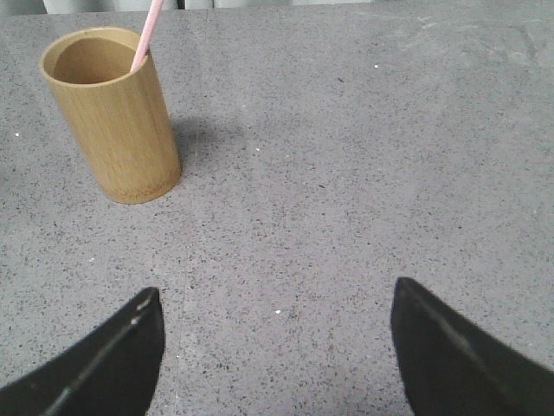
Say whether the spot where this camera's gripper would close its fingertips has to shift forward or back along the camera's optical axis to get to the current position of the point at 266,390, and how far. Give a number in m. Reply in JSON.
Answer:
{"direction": "forward", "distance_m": 0.172}

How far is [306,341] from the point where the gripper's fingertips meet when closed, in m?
0.207

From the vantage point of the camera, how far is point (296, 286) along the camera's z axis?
33.8 cm

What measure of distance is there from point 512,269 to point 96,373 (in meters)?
0.352

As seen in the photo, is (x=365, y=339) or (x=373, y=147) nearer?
(x=365, y=339)

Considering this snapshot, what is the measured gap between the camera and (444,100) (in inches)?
19.24

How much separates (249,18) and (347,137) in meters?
0.275

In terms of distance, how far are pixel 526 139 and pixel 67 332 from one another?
460mm

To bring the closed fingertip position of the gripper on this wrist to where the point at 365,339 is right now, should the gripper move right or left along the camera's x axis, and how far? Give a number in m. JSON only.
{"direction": "right", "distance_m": 0.063}

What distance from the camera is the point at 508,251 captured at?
35.7 cm

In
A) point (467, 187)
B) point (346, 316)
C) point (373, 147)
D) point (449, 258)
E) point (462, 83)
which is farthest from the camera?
point (462, 83)

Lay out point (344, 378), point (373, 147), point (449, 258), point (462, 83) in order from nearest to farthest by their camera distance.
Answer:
point (344, 378), point (449, 258), point (373, 147), point (462, 83)

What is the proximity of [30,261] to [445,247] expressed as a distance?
1.133 feet

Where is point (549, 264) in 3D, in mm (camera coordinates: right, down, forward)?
(223, 54, 349)

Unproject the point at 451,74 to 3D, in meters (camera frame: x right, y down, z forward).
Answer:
(0.215, -0.150, 0.521)

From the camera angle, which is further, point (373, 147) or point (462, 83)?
point (462, 83)

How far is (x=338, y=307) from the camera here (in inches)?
12.85

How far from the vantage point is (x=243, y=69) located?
20.94 inches

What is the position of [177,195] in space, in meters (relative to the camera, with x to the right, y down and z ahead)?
(-0.091, -0.002, 0.399)

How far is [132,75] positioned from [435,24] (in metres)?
0.464

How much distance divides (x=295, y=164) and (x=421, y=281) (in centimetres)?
16.2

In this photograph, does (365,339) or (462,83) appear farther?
(462,83)

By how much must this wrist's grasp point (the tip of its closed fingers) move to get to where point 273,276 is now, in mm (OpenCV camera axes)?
(-3, 31, 228)

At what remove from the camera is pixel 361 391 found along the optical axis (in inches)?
11.35

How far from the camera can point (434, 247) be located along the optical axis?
1.184 feet

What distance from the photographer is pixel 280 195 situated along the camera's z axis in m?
0.399

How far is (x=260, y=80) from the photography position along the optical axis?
20.35 inches
